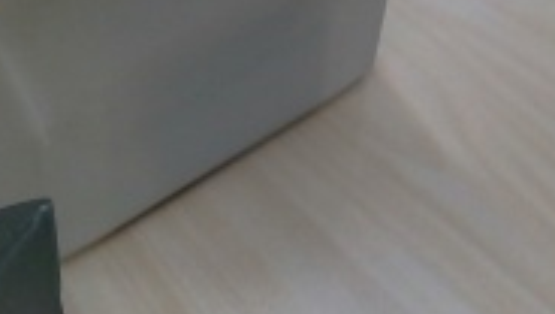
pixel <266, 249> depth (millimeters) ... 221
pixel <263, 227> range from camera (millimeters) ... 226
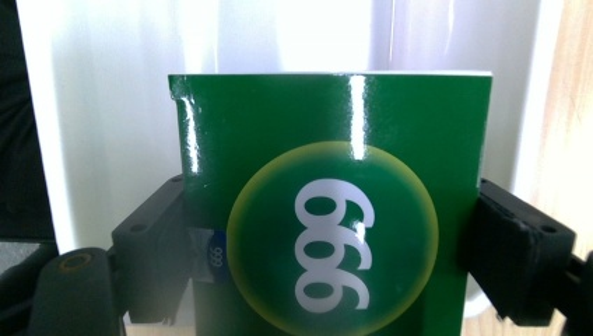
pixel <304, 14> depth (millimeters) ... 218
pixel <386, 248> range from camera (millimeters) ... 77
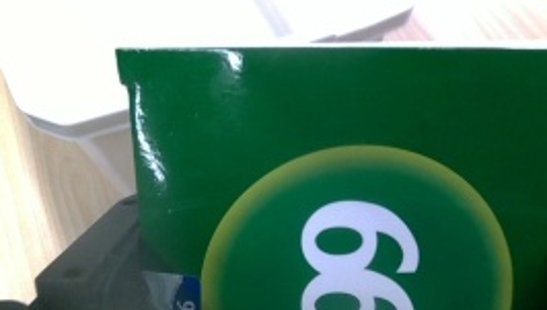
pixel <120, 226> depth (millimeters) ... 82
pixel <93, 111> range from camera (millimeters) ... 170
